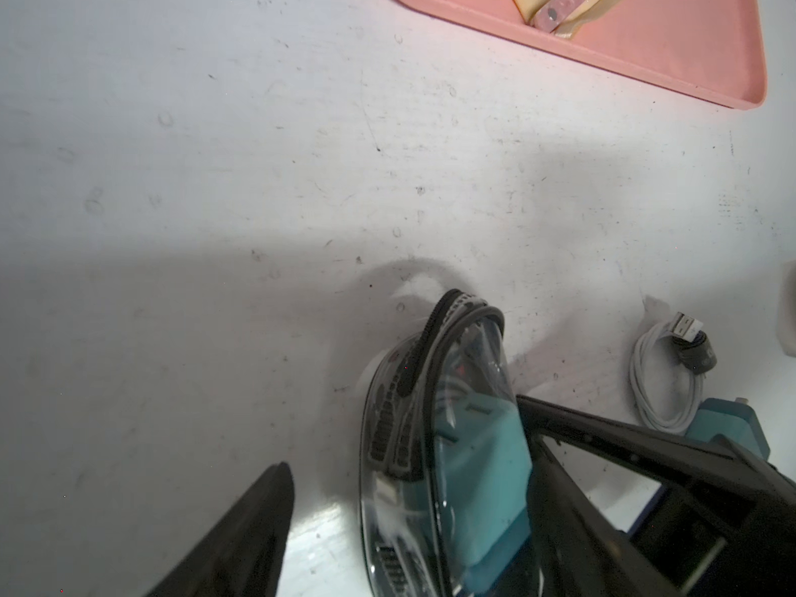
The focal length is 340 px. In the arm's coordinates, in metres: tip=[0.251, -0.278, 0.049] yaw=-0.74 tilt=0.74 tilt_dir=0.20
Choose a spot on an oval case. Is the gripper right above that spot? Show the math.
Oval case: pixel (429, 437)
Where the gripper would land: (399, 472)
Gap right in the picture: about 0.008 m
Gap up in the picture: about 0.010 m
Picture right, in the arm's axes = (cos(yaw), sin(yaw)) = (cos(-0.74), sin(-0.74)) = (0.738, -0.674)
Picture up, in the arm's axes = (-sin(yaw), cos(yaw)) = (0.674, 0.738)
Move = gap right * picture right + gap up * picture up = 0.008 * (0.738, -0.674) + 0.010 * (0.674, 0.738) = (0.013, 0.002) m
Target = tip + move = (0.251, -0.278) + (0.013, 0.002) = (0.264, -0.276) m
Distance to move = sqrt(0.013^2 + 0.002^2) = 0.013 m
Lined up (within 0.02 m)? 0.013 < 0.02, so yes
